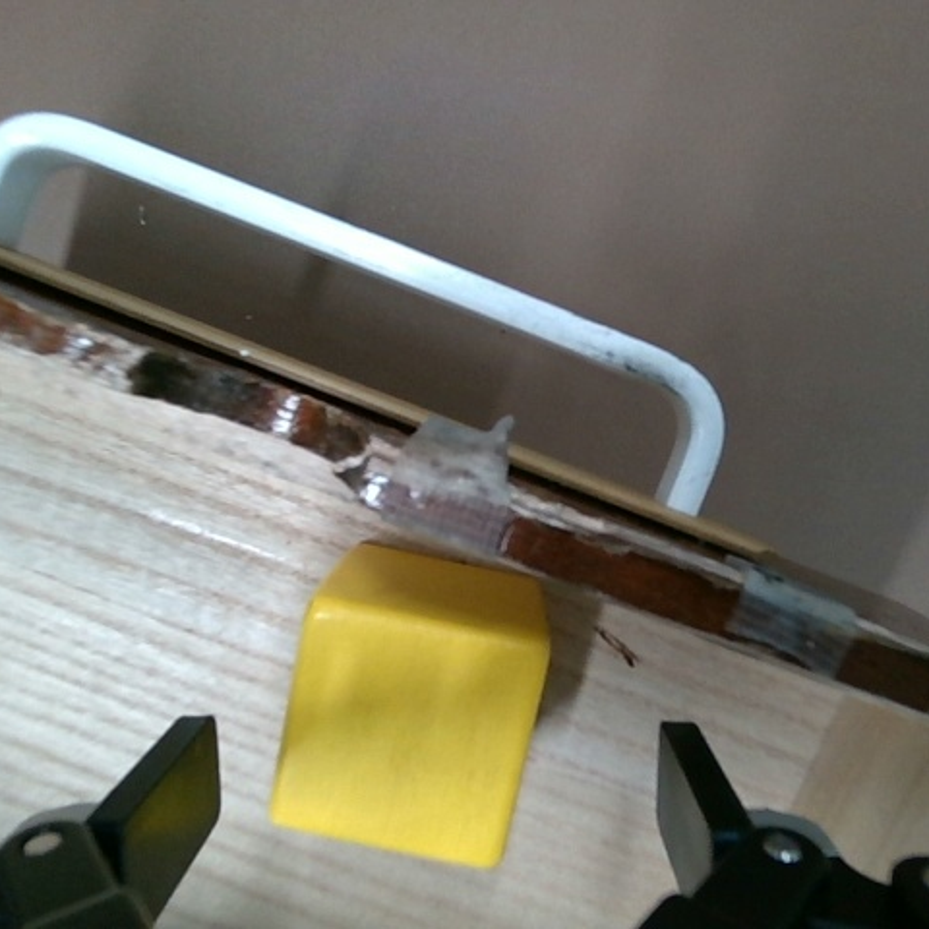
Which direction, left or right from the camera's perspective, does the white bar handle travel if someone pushes it directly toward the yellow block at pixel (422,657)?
Answer: right
Which sideways error, left or right from the camera's view, does the gripper have when the white bar handle is the reference?
Answer: right
Scanning this photo from top to bottom, which of the yellow block at pixel (422,657) or the white bar handle do you reach last?
Answer: the yellow block
